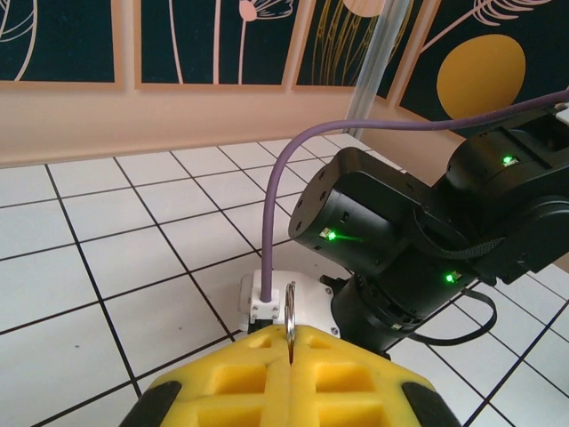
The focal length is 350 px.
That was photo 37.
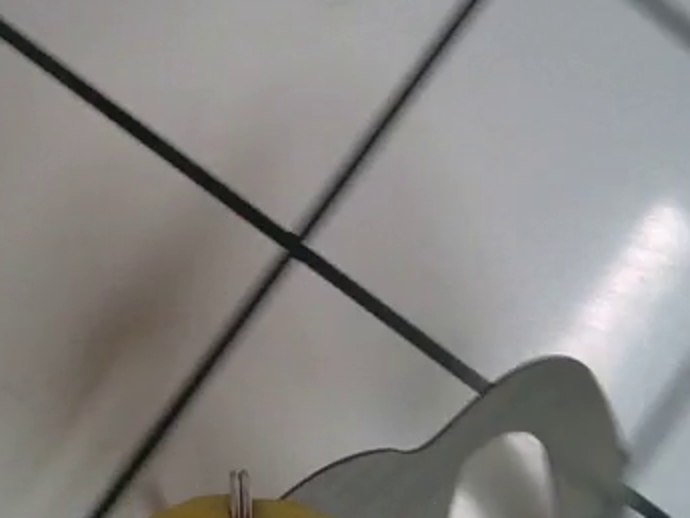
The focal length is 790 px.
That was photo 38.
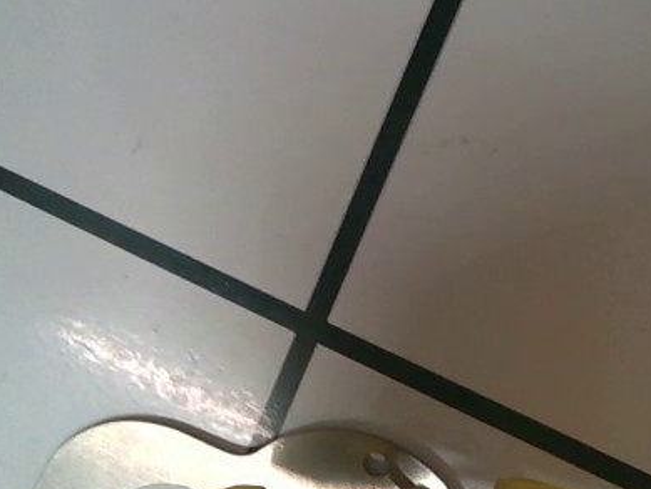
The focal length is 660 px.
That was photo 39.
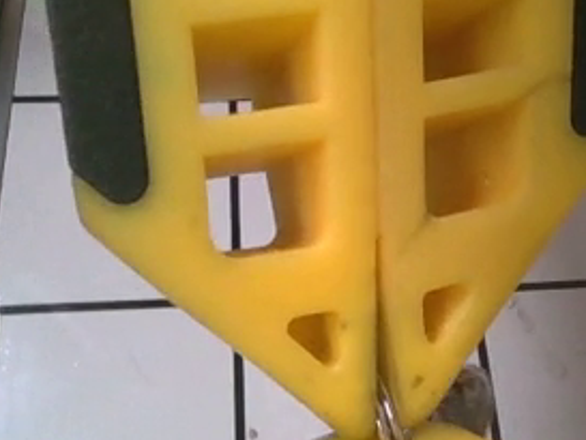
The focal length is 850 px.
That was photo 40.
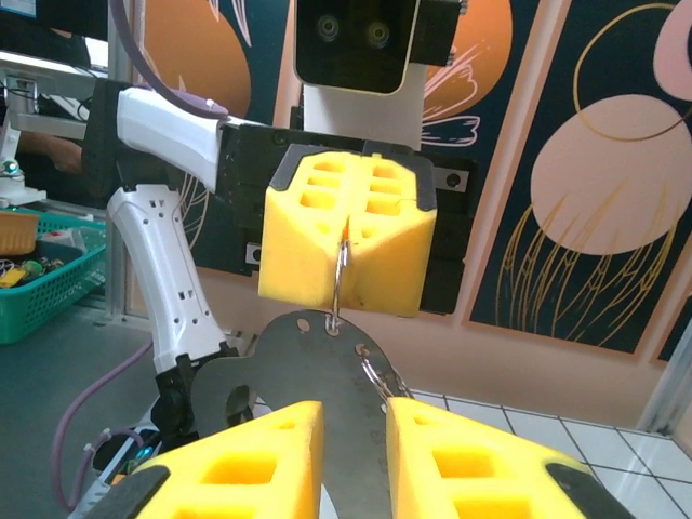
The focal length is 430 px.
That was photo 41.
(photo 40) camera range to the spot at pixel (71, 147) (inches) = 3
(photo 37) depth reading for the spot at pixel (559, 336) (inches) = 19
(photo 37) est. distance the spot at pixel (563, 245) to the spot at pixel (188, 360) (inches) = 12
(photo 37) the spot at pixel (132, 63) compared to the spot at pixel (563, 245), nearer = spot at pixel (563, 245)
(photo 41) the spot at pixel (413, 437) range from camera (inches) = 3
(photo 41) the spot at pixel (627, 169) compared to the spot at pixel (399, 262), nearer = spot at pixel (399, 262)
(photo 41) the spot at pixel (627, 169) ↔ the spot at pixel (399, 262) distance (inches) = 28
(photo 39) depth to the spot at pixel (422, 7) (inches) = 4
